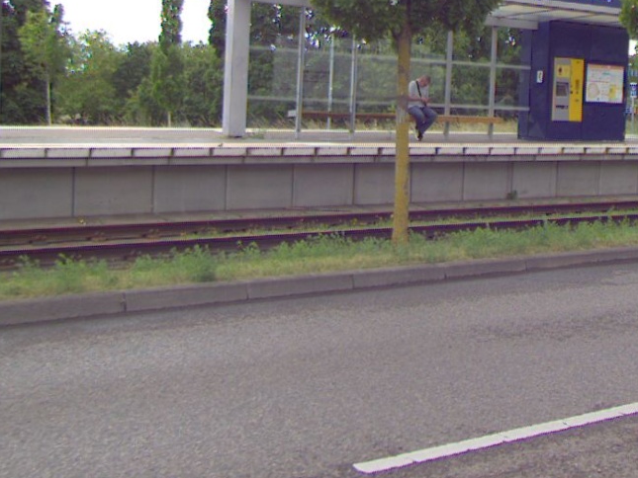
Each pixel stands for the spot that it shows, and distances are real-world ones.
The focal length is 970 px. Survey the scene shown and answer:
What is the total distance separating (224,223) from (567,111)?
10378 millimetres

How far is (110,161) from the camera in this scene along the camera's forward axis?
1466cm

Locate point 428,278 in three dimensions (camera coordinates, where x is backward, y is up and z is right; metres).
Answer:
(-8.64, -0.34, 0.98)

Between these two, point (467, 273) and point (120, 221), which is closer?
point (467, 273)

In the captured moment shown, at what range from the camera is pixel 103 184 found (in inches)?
577

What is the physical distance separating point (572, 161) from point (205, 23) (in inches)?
1163

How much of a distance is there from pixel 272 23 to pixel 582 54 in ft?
89.0

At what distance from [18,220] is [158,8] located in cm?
2041

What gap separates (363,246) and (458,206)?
5982 mm

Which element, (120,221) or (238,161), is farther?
(238,161)

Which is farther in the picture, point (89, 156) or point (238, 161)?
point (238, 161)

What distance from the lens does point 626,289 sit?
8.16 meters

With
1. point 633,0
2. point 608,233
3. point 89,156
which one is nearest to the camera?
point 608,233

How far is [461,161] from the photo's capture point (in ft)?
59.1

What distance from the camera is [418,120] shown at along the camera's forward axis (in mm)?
19634

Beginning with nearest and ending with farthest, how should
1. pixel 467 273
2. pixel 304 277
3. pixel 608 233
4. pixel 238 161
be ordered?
pixel 304 277 < pixel 467 273 < pixel 608 233 < pixel 238 161

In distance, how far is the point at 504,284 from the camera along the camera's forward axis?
8.29 meters

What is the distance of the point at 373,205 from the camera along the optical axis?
50.6 feet

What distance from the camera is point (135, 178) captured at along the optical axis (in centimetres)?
1492

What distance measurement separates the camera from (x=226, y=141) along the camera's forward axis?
582 inches

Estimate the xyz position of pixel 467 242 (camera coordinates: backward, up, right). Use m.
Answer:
(-9.55, -0.03, 1.47)

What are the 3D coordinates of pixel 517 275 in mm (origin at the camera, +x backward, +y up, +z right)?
(-8753, -311, 1795)

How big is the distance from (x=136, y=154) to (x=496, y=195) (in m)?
7.21
